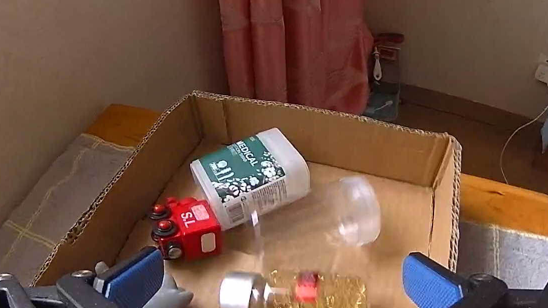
- Reply with right or left: which side of the white container at [262, 174] is the box at [412, 169] on in the image?
- Right.
- Is the width of the white container at [262, 174] larger than 13 cm?
- No.
